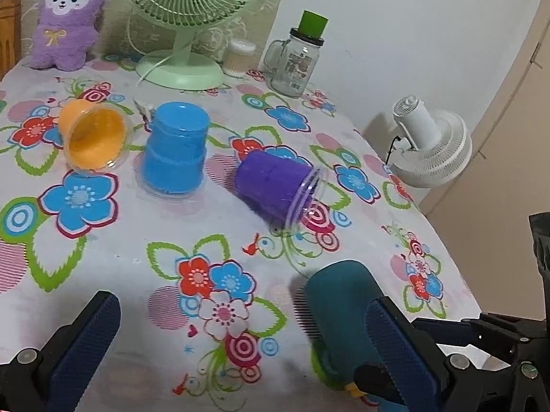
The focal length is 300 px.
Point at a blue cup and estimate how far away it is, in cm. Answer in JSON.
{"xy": [174, 156], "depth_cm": 26.6}
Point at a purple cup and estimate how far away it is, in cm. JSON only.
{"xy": [284, 186], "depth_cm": 27.5}
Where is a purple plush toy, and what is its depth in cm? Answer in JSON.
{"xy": [64, 34], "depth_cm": 39.1}
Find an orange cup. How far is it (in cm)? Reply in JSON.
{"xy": [94, 130], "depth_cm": 31.2}
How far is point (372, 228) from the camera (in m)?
0.361
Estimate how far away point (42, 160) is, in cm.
28.1
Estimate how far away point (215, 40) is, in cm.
58.9
